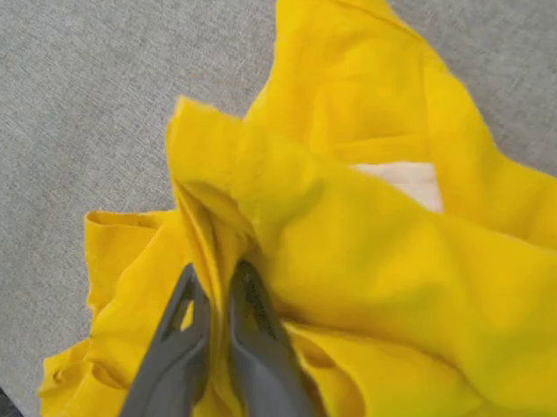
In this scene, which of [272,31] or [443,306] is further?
[272,31]

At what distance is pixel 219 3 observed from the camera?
15.6 centimetres

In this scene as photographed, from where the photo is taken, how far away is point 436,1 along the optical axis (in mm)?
142

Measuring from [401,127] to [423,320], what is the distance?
4.7 cm

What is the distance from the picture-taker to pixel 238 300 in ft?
0.29

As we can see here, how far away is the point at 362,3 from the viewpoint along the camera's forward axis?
0.387 ft

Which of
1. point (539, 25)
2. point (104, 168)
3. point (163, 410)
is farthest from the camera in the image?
point (104, 168)

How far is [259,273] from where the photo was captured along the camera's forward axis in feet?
0.31

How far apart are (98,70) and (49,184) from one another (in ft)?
0.16

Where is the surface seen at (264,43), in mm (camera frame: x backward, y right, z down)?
(-150, -5, -56)

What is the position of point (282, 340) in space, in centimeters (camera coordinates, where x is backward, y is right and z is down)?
(-7.8, 0.1, 2.4)

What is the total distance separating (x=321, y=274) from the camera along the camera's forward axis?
0.09 meters

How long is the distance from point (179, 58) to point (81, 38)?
4.7cm

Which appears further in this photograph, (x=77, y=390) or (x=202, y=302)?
(x=77, y=390)

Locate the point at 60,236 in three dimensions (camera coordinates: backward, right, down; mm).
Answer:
(-162, -86, 11)

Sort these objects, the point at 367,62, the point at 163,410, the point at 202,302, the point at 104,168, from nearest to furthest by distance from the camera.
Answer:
the point at 163,410 → the point at 202,302 → the point at 367,62 → the point at 104,168

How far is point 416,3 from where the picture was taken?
0.14 meters

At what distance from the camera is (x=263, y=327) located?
0.08 metres

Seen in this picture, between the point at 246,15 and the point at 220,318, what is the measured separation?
111 millimetres

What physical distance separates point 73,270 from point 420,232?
12.7 cm

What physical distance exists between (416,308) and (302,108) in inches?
2.30

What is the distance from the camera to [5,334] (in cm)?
17.3

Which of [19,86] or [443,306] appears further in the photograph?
[19,86]
